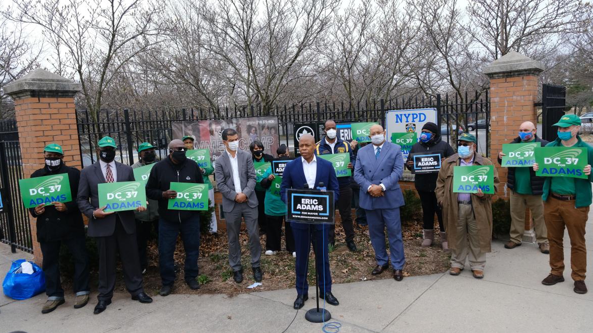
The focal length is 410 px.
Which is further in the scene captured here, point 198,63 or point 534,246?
point 198,63

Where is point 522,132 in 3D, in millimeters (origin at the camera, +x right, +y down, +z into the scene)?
(3370, -507, 6203)

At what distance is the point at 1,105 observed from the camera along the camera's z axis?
611 inches

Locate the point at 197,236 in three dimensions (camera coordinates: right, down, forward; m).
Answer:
(-1.33, 0.94, 5.59)

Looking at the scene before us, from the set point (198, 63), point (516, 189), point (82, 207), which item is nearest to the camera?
point (82, 207)

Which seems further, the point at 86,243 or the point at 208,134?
the point at 208,134

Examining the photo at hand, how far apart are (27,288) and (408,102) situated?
23.2ft

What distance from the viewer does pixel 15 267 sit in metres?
5.61

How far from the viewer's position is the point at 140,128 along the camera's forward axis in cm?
795

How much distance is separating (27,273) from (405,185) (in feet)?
21.3

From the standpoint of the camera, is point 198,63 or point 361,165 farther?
point 198,63

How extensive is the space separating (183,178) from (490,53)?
38.5 ft

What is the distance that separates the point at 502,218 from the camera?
6.78 metres

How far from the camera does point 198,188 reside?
5373 mm

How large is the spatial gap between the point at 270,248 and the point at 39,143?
3.77 m

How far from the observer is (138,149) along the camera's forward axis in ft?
20.6

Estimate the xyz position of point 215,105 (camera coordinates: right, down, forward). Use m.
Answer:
(-2.89, -2.17, 14.81)

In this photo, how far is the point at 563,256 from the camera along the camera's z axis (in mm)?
5033

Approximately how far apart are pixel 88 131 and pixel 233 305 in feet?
12.5

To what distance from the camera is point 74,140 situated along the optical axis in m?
6.22

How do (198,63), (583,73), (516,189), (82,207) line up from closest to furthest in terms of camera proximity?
(82,207)
(516,189)
(198,63)
(583,73)

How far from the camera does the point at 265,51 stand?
1354cm

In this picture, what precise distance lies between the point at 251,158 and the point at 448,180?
8.87 feet
